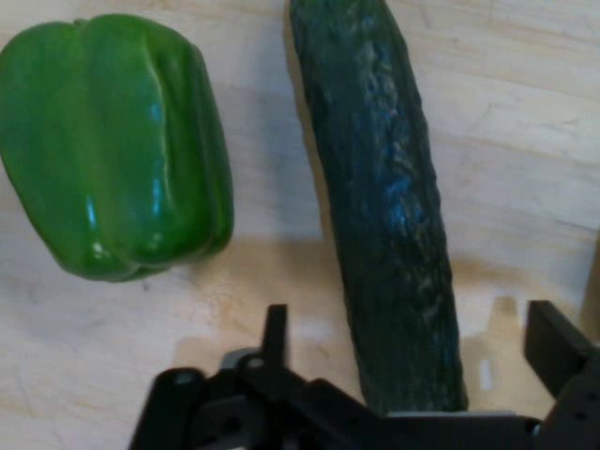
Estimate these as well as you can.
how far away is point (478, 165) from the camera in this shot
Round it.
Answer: Roughly 22 cm
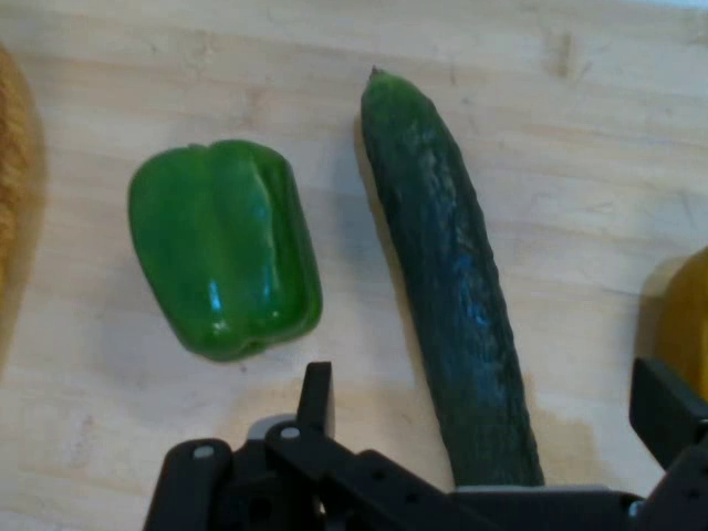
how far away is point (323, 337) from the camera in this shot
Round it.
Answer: Roughly 30 cm
